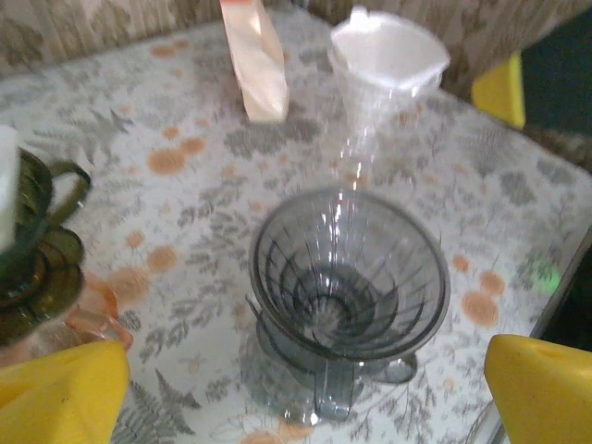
Prompt: Figure out whether the grey dripper near (351, 277) lies left or right of the hand.
Response: right

Prompt: What is the remaining forward travel for the fingers to reach the grey dripper near (351, 277)? Round it.
Response: 5 in

